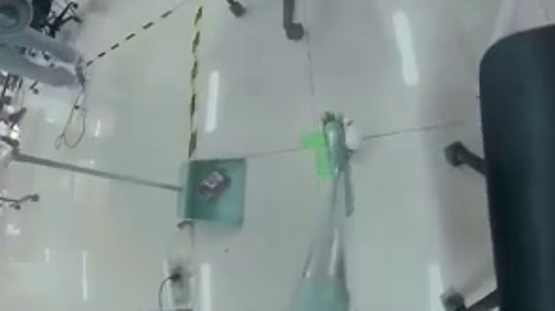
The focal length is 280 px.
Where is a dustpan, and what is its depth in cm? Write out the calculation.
Location: (214, 187)
Endpoints: (213, 159), (213, 225)
Size in pixels = 225 − 159 = 66 px
Actual size ≈ 24.7 cm
Depth = focal length × actual size / size in pixels = 280 × 24.7 / 66 = 104.8 cm
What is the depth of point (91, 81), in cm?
181.9
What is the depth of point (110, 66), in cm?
170.6
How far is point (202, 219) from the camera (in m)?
1.04
